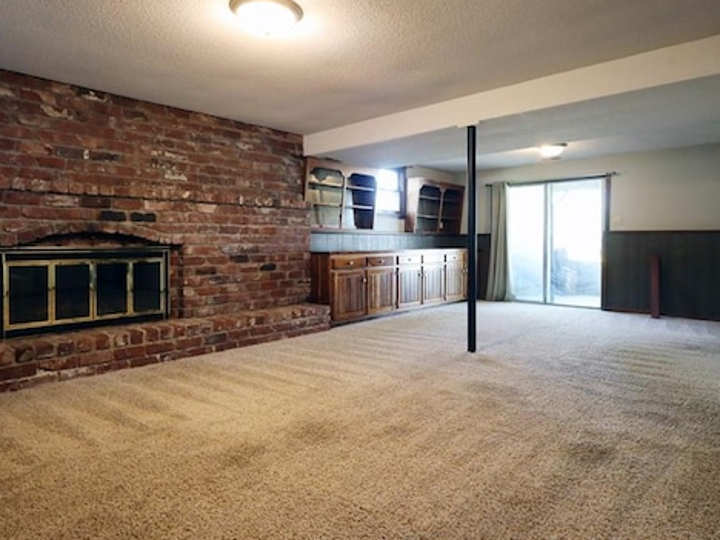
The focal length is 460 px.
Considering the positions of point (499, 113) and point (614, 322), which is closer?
point (499, 113)

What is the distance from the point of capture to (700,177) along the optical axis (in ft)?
18.7

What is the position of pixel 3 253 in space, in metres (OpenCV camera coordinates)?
(-2.66, -0.14, 3.67)

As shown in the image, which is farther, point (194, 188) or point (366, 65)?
point (194, 188)

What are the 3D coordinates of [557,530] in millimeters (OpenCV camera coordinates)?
(685, 892, 1561)

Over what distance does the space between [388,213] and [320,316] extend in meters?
2.62

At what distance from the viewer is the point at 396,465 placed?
2.06m

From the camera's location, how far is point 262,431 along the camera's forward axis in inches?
97.9

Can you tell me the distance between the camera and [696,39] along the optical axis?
8.78 ft

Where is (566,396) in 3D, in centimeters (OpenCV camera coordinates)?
(133, 81, 286)

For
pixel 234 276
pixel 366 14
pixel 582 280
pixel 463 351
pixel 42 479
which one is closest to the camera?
pixel 42 479

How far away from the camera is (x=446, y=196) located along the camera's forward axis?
8.18 meters

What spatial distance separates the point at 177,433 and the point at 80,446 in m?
0.43

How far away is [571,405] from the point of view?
8.87ft

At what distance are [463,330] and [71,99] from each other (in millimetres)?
4311

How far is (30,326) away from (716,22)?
5.22m

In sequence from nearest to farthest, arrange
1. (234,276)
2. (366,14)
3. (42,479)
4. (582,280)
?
(42,479) → (366,14) → (234,276) → (582,280)

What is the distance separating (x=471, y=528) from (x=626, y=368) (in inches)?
100

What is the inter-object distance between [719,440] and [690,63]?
229cm

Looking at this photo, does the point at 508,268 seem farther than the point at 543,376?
Yes

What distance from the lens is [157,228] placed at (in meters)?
4.39

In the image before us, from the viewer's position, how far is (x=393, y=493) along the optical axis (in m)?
1.84

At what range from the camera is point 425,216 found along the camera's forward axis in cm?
796
